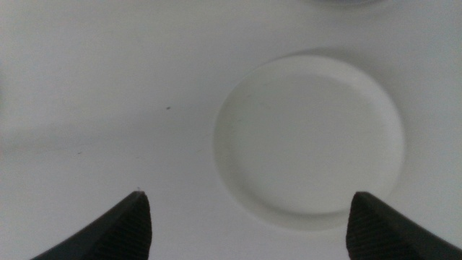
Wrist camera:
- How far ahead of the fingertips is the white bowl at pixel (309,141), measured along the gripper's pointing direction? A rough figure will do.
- around 22 cm
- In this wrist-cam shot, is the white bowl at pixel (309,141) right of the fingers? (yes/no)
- yes
